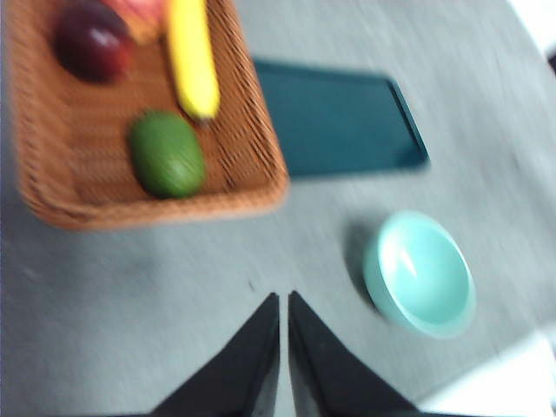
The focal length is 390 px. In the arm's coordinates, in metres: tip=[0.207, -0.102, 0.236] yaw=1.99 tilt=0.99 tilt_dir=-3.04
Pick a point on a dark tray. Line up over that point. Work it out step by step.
Dark tray: at (340, 117)
Going straight down, the gripper lands at: (159, 393)
Gap right in the picture ≈ 0.171 m
Gap up in the picture ≈ 0.331 m
Picture right, in the arm's axes = (cos(yaw), sin(yaw)) = (cos(1.99), sin(1.99)) = (-0.407, 0.913)
Picture up, in the arm's axes = (-sin(yaw), cos(yaw)) = (-0.913, -0.407)
Move = gap right × picture right + gap up × picture up = 0.171 × (-0.407, 0.913) + 0.331 × (-0.913, -0.407) = (-0.372, 0.021) m
Target = tip + move = (0.207, -0.102) + (-0.372, 0.021) = (-0.165, -0.081) m
Length of the move = √((-0.372)² + 0.021²) = 0.373 m
Lined up already (within 0.02 m)? 0.373 ≥ 0.02, so no
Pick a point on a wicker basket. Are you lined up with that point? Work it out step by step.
Wicker basket: at (252, 186)
Going straight down, the gripper lands at: (159, 393)
Gap right in the picture ≈ 0.047 m
Gap up in the picture ≈ 0.170 m
Picture right, in the arm's axes = (cos(yaw), sin(yaw)) = (cos(1.99), sin(1.99)) = (-0.407, 0.913)
Picture up, in the arm's axes = (-sin(yaw), cos(yaw)) = (-0.913, -0.407)
Move = gap right × picture right + gap up × picture up = 0.047 × (-0.407, 0.913) + 0.170 × (-0.913, -0.407) = (-0.174, -0.026) m
Target = tip + move = (0.207, -0.102) + (-0.174, -0.026) = (0.033, -0.128) m
Length of the move = √((-0.174)² + (-0.026)²) = 0.176 m
Lined up (within 0.02 m)? 0.176 ≥ 0.02, so no
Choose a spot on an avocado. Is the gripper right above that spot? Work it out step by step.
Avocado: at (168, 154)
Going straight down, the gripper lands at: (159, 393)
Gap right in the picture ≈ -0.033 m, after correcting for the viewing angle (in raw pixels, the point is right of the landing spot)
Gap up in the picture ≈ 0.156 m
Picture right, in the arm's axes = (cos(yaw), sin(yaw)) = (cos(1.99), sin(1.99)) = (-0.407, 0.913)
Picture up, in the arm's axes = (-sin(yaw), cos(yaw)) = (-0.913, -0.407)
Move = gap right × picture right + gap up × picture up = -0.033 × (-0.407, 0.913) + 0.156 × (-0.913, -0.407) = (-0.129, -0.094) m
Target = tip + move = (0.207, -0.102) + (-0.129, -0.094) = (0.078, -0.196) m
Length of the move = √((-0.129)² + (-0.094)²) = 0.160 m
Lined up (within 0.02 m)? 0.160 ≥ 0.02, so no
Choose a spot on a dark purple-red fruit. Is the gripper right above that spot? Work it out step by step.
Dark purple-red fruit: at (91, 43)
Going straight down, the gripper lands at: (159, 393)
Gap right in the picture ≈ -0.108 m
Gap up in the picture ≈ 0.241 m
Picture right, in the arm's axes = (cos(yaw), sin(yaw)) = (cos(1.99), sin(1.99)) = (-0.407, 0.913)
Picture up, in the arm's axes = (-sin(yaw), cos(yaw)) = (-0.913, -0.407)
Move = gap right × picture right + gap up × picture up = -0.108 × (-0.407, 0.913) + 0.241 × (-0.913, -0.407) = (-0.176, -0.197) m
Target = tip + move = (0.207, -0.102) + (-0.176, -0.197) = (0.031, -0.299) m
Length of the move = √((-0.176)² + (-0.197)²) = 0.264 m
Lined up (within 0.02 m)? 0.264 ≥ 0.02, so no
